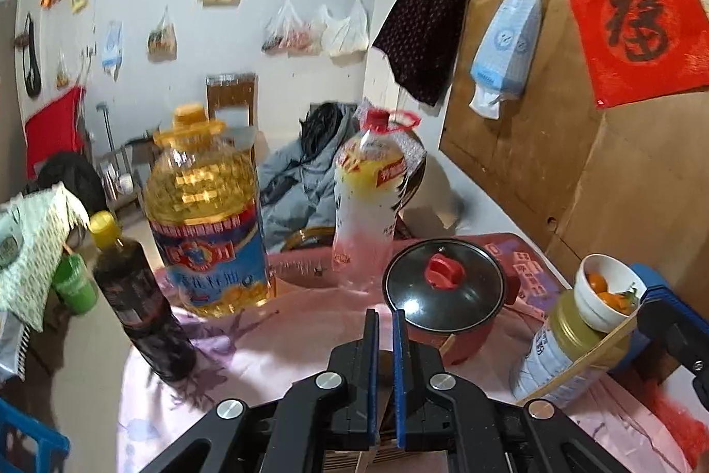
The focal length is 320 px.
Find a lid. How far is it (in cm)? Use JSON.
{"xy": [448, 285], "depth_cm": 40.4}
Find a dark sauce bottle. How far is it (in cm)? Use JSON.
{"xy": [125, 278], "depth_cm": 25.5}
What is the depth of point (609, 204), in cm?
54.8
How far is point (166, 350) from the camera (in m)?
0.333
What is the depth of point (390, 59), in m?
1.042
